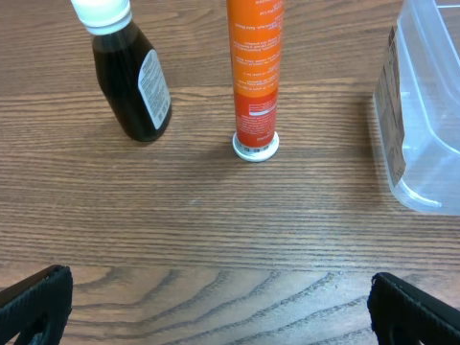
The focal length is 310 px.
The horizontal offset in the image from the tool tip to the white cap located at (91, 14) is 6.9 cm left.
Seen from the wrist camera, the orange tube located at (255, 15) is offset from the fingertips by 1.6 cm right.
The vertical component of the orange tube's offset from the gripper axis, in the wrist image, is 7.5 cm up.
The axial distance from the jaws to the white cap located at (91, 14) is 11.7 cm.
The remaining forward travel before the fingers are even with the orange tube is 8.4 cm.
